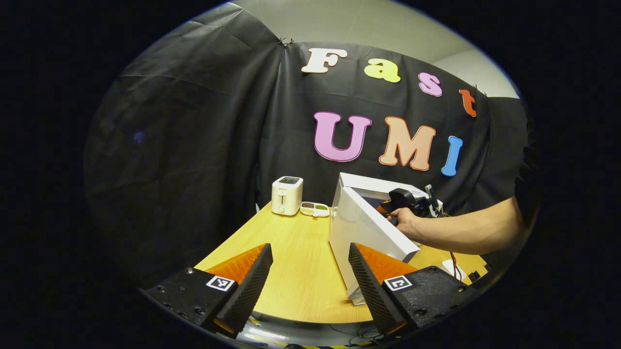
Operator: Depth-wise, how much farther is the small dish located at (314, 209) than the door located at (359, 228)? Use centimeters. Round it.
Robot: Approx. 42 cm.
Operator: Where along the depth axis is the spot at pixel (355, 173), counting from the camera? Use centimeters. Round it.
Robot: Approx. 82 cm.
Operator: In terms of distance from the camera, by what margin does the spot at pixel (298, 168) exceed the spot at pixel (186, 132)? Use centimeters. Round it.
Robot: Approx. 47 cm.
Operator: Depth reading at the toaster located at (287, 196)? Use centimeters. Round it.
Robot: Approx. 63 cm.
